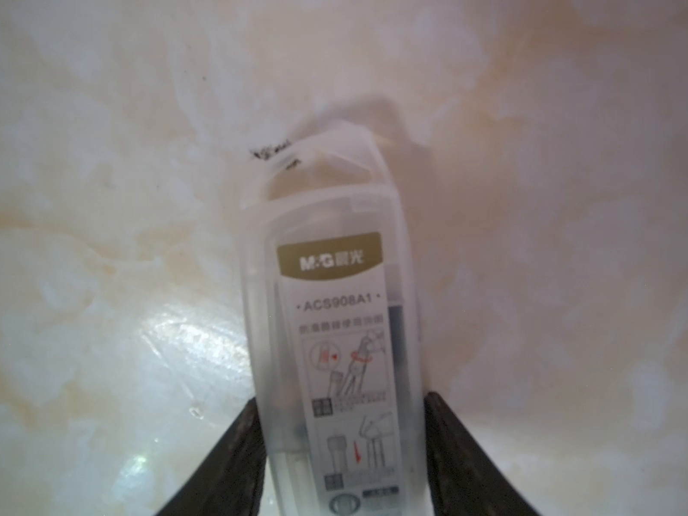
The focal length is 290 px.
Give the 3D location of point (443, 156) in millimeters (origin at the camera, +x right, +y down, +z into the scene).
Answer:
(28, -27, 81)

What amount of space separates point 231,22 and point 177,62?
0.056 feet

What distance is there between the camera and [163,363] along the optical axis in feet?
0.307

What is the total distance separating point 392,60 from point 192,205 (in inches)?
2.62

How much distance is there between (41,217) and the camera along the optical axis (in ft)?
0.273

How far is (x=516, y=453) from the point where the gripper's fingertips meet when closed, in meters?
0.062

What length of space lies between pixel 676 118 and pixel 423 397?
10.3 centimetres

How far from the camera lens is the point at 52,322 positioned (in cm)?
9.0

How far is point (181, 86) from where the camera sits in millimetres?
75

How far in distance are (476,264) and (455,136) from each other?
3.6cm

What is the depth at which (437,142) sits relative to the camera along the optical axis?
8.0 centimetres

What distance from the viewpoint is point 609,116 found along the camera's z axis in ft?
0.260

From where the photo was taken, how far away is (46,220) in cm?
8.3

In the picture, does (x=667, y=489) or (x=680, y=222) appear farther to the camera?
(x=667, y=489)

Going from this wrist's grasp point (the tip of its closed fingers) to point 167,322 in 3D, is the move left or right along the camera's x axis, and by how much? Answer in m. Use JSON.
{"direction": "left", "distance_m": 0.056}

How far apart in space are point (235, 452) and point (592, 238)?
0.375 feet

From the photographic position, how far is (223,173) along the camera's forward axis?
0.081 metres

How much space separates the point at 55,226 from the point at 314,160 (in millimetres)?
77

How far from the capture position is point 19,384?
9.4cm

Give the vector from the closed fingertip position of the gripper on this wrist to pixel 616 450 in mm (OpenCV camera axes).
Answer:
(95, 15, 7)

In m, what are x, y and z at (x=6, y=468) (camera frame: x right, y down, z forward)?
(-0.115, 0.067, 0.102)

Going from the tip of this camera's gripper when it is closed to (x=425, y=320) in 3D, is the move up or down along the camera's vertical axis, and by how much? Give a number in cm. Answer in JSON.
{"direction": "up", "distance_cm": 3.0}

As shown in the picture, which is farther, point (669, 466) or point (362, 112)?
point (669, 466)

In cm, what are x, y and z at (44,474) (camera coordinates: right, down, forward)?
(-10.3, 7.0, 10.2)

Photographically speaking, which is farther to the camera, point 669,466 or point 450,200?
point 669,466
